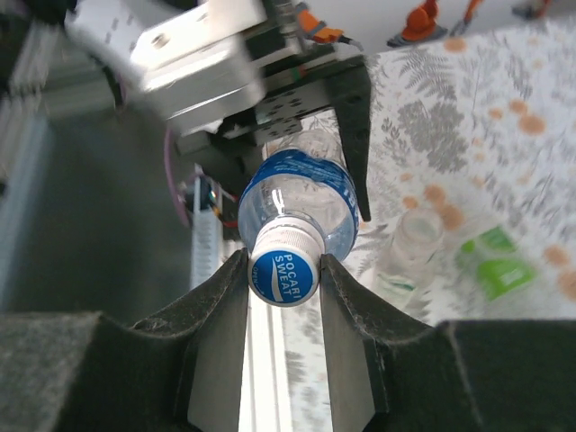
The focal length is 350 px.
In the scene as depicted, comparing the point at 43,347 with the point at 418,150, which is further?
the point at 418,150

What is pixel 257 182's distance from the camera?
18.1 centimetres

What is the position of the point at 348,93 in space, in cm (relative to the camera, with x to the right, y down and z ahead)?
(2.9, -5.9, 17.2)

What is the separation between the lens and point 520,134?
21.84 inches

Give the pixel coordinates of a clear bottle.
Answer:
[409,245]

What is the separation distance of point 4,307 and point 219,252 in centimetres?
35.9

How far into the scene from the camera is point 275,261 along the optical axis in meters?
0.136

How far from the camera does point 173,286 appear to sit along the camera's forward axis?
0.532 meters

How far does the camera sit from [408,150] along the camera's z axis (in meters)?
0.574

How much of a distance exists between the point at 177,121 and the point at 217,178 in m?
0.080

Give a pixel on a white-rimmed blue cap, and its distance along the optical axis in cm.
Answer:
(284, 273), 11.6 cm

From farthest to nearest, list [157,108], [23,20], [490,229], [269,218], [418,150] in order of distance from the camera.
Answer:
[23,20]
[418,150]
[490,229]
[269,218]
[157,108]

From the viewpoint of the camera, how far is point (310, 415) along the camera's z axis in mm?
62

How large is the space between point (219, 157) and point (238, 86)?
7.6cm

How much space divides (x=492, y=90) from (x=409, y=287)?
43.4 centimetres

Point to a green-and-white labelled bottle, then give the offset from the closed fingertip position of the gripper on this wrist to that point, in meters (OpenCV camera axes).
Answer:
(490,261), offset (0.242, 0.037, 0.271)

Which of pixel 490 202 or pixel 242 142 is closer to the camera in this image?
pixel 242 142

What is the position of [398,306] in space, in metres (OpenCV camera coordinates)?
(0.143, 0.121, 0.465)

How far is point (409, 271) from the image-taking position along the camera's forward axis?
0.342 meters

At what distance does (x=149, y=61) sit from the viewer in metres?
0.131
